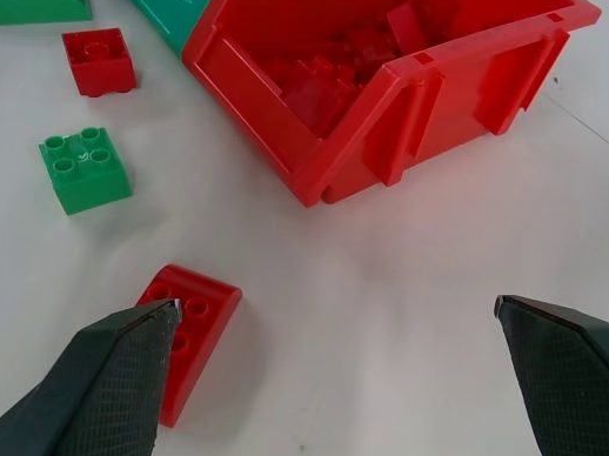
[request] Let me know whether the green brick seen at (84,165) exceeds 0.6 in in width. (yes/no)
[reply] Yes.
